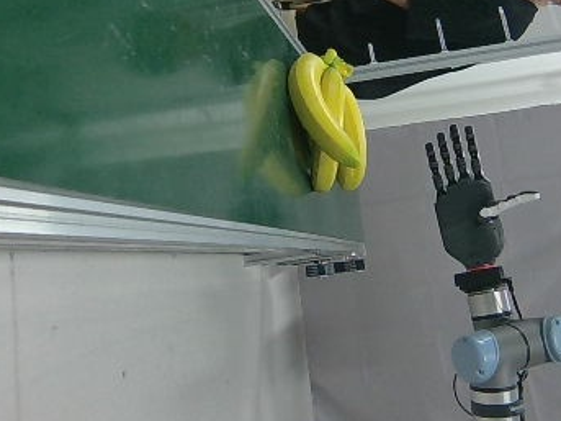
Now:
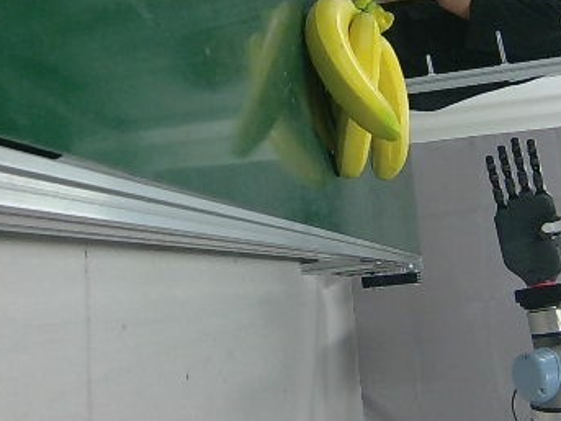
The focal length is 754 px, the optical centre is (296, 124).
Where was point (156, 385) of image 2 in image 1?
[91, 384]
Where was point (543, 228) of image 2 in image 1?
[481, 213]
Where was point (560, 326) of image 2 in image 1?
[498, 308]
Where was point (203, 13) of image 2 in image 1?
[114, 15]
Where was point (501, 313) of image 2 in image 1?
[443, 297]
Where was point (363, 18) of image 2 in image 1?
moved
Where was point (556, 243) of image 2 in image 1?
[494, 227]
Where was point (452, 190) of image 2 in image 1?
[395, 177]
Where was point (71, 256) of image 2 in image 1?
out of view
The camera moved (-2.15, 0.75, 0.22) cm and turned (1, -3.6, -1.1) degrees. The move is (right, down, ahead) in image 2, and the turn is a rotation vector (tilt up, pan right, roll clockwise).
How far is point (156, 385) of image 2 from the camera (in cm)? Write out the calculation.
In image 1: (91, 384)
Lens distortion: small
Without the rotation = (91, 384) rotated by (-1, 3.6, 1.1) degrees = (135, 391)
Shift in x = 135 − 156 = -21 px
Pixels from centre = 135 − 296 = -161 px
Depth = (focal length × move right − pixels from centre × move ahead) / shift = (754 × (-2.15) − (-161) × 0.22) / (-21) = (-1621.1 − (-35.42)) / (-21) = -1585.68 / (-21) = 75.5 cm
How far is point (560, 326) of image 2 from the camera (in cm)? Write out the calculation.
In image 1: (498, 308)
Lens distortion: small
Without the rotation = (498, 308) rotated by (-1, 3.6, 1.1) degrees = (547, 330)
Shift in x = 547 − 560 = -13 px
Pixels from centre = 547 − 296 = 251 px
Depth = (focal length × move right − pixels from centre × move ahead) / shift = (754 × (-2.15) − 251 × 0.22) / (-13) = (-1621.1 − 55.22) / (-13) = -1676.32 / (-13) = 128.9 cm
